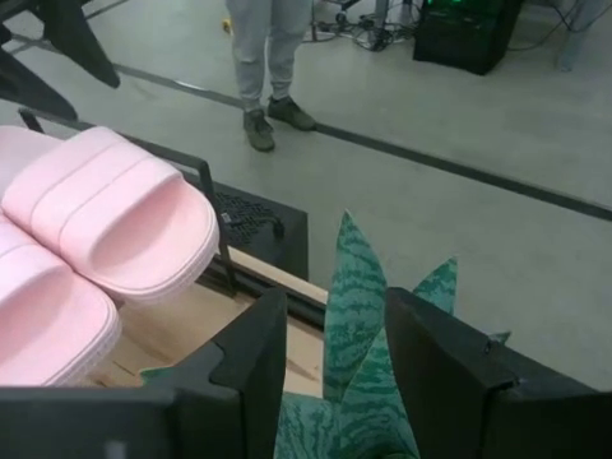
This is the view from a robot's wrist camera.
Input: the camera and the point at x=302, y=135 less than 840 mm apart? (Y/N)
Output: N.
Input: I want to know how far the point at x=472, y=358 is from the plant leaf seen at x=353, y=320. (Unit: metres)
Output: 0.160 m or so.
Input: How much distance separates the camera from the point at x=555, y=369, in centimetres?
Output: 121.1 cm from the camera.
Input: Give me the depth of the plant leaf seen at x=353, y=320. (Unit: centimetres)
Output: About 22.5 cm from the camera.
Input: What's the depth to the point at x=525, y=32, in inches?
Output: Approximately 105.4 in.
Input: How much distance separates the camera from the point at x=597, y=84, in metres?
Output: Approximately 2.289 m.
